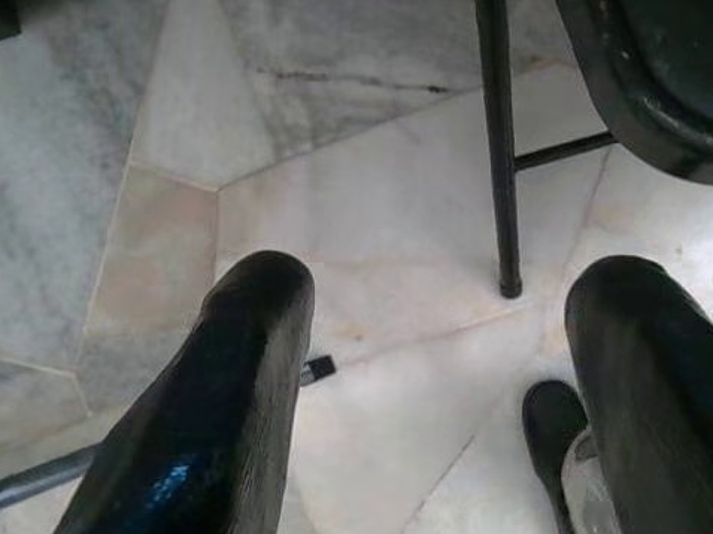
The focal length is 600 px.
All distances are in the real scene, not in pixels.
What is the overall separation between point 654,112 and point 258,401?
0.488 ft

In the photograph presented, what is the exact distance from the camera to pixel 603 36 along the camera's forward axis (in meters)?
0.17

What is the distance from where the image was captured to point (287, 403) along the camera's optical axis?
0.279 feet

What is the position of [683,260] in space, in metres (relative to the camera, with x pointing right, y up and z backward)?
(0.301, 0.006, -0.533)

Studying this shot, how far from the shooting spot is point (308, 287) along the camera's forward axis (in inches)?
4.03

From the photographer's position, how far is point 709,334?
7.1 cm

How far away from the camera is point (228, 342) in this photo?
2.76 inches

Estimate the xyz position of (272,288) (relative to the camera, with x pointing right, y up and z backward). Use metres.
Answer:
(-0.012, -0.003, -0.088)

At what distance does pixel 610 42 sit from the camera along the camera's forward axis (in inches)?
6.65

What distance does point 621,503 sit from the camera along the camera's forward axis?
0.08 m

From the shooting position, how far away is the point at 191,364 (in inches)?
2.65

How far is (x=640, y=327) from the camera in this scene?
7.6cm

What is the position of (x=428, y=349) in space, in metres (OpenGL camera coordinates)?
(0.070, -0.080, -0.579)
